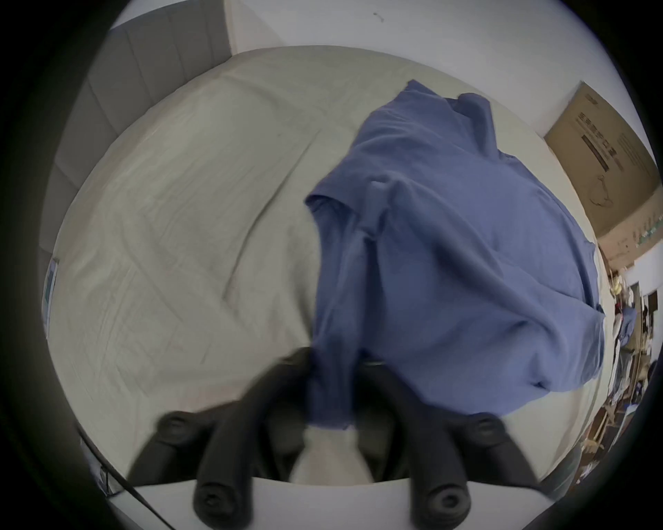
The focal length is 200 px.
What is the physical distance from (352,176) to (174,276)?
15.0cm

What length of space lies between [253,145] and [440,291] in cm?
20.7

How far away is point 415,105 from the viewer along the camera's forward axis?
192 millimetres

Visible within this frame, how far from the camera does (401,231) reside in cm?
12.0

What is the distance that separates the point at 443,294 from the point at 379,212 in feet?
0.230

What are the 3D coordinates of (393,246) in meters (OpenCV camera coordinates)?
(0.039, -0.012, 0.120)

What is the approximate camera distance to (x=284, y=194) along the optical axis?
14.1 cm

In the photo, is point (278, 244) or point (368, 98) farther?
point (368, 98)

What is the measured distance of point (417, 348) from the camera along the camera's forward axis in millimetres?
111

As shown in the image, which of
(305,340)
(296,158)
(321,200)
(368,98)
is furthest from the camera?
(368,98)

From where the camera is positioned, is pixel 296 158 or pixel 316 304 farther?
pixel 296 158

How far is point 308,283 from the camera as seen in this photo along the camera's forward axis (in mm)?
120

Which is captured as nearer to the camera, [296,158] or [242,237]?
[242,237]

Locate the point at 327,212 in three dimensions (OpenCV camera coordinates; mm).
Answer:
(-3, -36, 131)

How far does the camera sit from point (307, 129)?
17.1 centimetres

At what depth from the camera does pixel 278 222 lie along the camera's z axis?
132 mm

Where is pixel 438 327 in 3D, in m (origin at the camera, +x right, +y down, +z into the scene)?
(0.070, 0.041, 0.114)

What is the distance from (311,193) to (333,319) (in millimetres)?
88

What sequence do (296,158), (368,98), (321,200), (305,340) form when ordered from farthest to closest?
(368,98) > (296,158) > (321,200) > (305,340)

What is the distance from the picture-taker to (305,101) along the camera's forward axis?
0.196m

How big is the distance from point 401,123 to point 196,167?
21.5 cm

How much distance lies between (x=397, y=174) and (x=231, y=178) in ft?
0.448

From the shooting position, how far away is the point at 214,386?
9.3 centimetres
